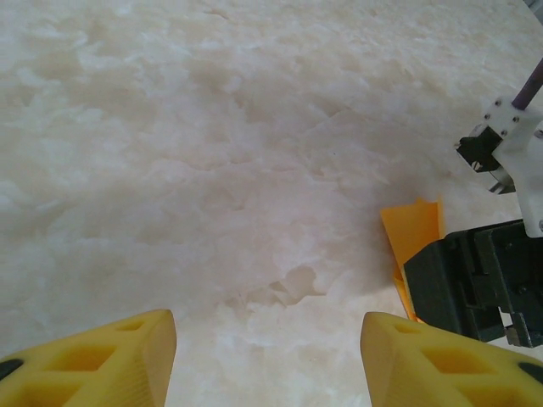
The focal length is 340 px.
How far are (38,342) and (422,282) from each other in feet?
0.794

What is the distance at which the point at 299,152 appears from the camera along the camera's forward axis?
1.040ft

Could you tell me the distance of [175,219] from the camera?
257 millimetres

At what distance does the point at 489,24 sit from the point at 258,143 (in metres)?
0.496

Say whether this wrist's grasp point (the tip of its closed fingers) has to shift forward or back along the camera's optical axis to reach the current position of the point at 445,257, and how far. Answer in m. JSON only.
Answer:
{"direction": "forward", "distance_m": 0.105}

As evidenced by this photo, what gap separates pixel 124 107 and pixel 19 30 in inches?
4.70

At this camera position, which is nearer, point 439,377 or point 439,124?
point 439,377

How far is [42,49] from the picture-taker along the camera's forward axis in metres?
0.292

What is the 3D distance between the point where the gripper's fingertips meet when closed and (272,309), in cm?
15.8

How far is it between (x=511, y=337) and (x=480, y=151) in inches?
4.19

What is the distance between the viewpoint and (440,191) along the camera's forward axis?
0.344 meters

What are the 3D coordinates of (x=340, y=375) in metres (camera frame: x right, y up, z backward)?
(0.054, -0.121, -0.238)

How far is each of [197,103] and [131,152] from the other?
3.13 inches

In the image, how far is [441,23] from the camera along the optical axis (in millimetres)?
496

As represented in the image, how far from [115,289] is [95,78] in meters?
0.190

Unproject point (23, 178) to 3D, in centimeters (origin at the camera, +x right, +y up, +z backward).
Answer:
(-17.6, 2.0, -24.0)

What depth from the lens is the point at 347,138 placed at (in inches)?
13.42

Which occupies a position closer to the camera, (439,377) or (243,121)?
(439,377)

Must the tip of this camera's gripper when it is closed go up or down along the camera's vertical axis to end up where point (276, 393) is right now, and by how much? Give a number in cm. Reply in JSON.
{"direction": "down", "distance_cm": 9.1}

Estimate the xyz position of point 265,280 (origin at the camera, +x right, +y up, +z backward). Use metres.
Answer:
(-0.001, -0.056, -0.254)

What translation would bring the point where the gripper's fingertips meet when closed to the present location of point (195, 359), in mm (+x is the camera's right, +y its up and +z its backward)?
(-47, -66, -125)

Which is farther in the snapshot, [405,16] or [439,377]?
[405,16]

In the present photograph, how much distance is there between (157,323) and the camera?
0.082 metres

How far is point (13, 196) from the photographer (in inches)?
9.17

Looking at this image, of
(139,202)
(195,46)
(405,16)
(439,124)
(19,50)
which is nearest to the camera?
(139,202)

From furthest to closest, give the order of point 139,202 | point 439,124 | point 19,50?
point 439,124, point 19,50, point 139,202

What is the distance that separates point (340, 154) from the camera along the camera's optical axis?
1.079 feet
